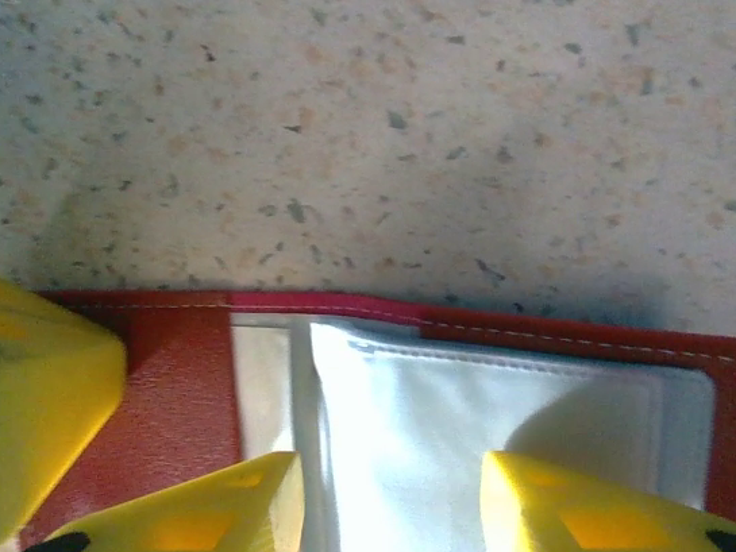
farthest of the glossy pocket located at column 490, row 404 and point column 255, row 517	The glossy pocket located at column 490, row 404.
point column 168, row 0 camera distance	102 mm.
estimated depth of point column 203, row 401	119 mm.
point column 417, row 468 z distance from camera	111 mm.
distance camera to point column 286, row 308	112 mm.
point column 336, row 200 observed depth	105 mm.
